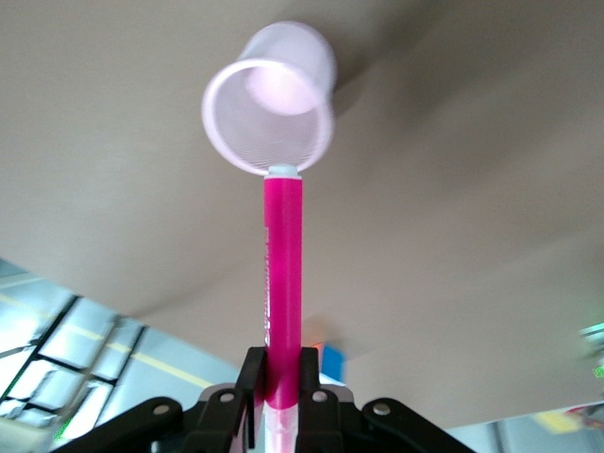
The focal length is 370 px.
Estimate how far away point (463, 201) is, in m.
0.400
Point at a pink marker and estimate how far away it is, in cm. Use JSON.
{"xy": [283, 274], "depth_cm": 14.1}
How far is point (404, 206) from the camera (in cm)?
41.4
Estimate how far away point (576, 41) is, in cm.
28.3
